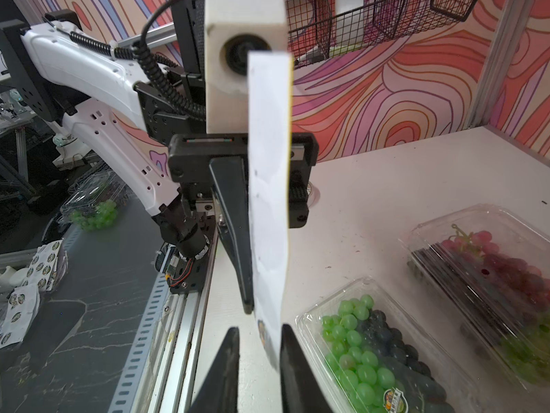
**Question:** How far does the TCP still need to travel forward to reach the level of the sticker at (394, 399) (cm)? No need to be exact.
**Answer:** 7 cm.

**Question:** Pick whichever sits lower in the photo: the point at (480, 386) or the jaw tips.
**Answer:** The point at (480, 386).

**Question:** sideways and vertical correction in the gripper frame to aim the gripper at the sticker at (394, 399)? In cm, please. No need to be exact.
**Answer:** 13 cm right, then 18 cm down.

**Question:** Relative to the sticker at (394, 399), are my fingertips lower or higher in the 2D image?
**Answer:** Higher.

